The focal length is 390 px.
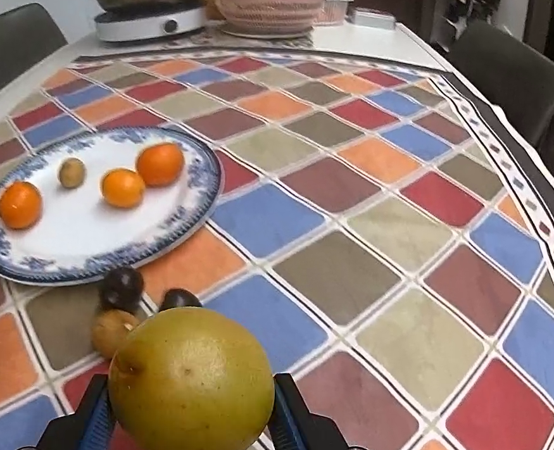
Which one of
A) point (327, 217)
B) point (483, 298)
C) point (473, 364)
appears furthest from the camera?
point (327, 217)

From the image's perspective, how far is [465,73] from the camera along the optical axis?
70.5 centimetres

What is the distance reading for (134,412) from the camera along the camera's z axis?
83mm

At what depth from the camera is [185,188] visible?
0.310 metres

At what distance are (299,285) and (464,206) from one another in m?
0.191

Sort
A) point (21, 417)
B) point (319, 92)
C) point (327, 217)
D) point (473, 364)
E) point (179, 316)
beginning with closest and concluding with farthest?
1. point (179, 316)
2. point (21, 417)
3. point (473, 364)
4. point (327, 217)
5. point (319, 92)

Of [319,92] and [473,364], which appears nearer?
[473,364]

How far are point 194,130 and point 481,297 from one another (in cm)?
31.6

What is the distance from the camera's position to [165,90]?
497 mm

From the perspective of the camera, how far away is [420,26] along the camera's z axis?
78.51 inches

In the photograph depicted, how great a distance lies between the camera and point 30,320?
0.211 m

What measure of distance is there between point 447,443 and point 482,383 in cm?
4.8

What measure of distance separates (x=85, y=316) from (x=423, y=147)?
37.1 centimetres

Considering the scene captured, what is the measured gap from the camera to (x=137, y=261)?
23.7cm

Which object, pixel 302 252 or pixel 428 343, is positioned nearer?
pixel 428 343

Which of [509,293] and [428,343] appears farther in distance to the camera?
[509,293]

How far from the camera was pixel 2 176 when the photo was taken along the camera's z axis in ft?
1.126

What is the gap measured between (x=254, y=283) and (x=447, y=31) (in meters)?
2.176

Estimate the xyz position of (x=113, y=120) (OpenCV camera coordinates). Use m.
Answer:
(-0.190, -0.131, 0.429)

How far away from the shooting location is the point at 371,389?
19.7 cm

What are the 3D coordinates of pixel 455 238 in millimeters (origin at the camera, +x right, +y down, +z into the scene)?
(148, 7, 298)

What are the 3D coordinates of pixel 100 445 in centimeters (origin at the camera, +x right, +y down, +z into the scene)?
(-4.3, 5.5, 8.0)

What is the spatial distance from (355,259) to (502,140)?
351 mm
